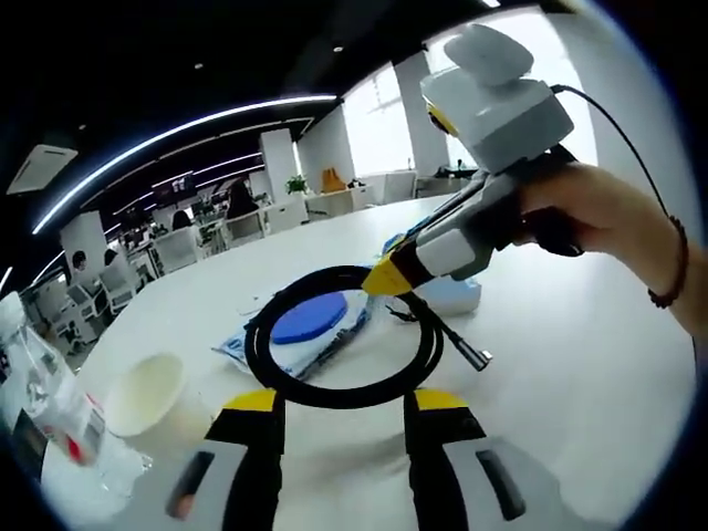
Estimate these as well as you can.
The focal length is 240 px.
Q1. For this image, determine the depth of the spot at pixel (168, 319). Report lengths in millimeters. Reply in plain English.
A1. The spot at pixel (168, 319) has a depth from the camera of 364 mm.

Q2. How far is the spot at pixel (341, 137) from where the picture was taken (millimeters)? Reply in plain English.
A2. Seen from the camera, the spot at pixel (341, 137) lies at a depth of 4146 mm.

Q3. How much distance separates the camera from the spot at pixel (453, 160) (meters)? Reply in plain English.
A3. The camera sees the spot at pixel (453, 160) at a depth of 2.332 m.

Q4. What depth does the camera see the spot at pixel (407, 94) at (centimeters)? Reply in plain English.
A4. The distance between the lens and the spot at pixel (407, 94) is 234.9 cm.

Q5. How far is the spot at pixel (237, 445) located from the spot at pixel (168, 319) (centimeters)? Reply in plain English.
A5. The direct distance between the spot at pixel (237, 445) and the spot at pixel (168, 319) works out to 44.9 cm.

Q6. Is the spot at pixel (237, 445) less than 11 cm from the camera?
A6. yes

